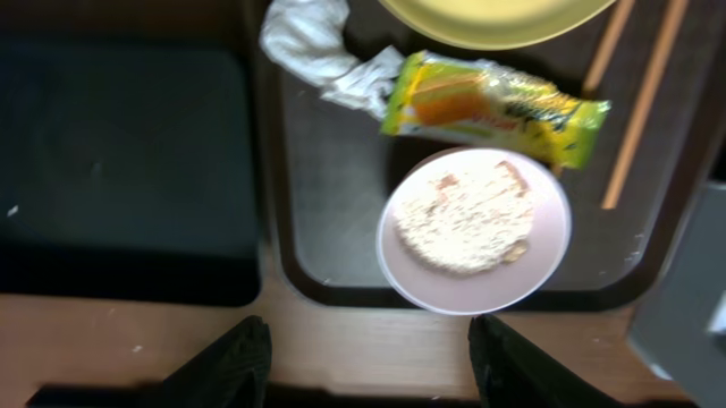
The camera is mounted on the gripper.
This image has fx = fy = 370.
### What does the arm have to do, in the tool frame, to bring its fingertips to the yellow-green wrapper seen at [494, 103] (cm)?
8.3 centimeters right, 2.6 centimeters up and 17.1 centimeters forward

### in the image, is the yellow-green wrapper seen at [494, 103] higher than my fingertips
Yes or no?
yes

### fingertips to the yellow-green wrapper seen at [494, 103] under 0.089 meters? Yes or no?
no

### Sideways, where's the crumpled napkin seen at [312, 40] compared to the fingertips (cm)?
3.0 centimeters left

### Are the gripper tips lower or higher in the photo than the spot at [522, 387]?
higher

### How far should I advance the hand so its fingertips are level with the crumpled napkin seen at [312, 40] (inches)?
6.3 inches

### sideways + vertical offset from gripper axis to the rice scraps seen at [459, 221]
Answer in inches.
2.7 inches right and 2.2 inches down

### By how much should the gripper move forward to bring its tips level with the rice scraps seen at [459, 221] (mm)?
164 millimeters

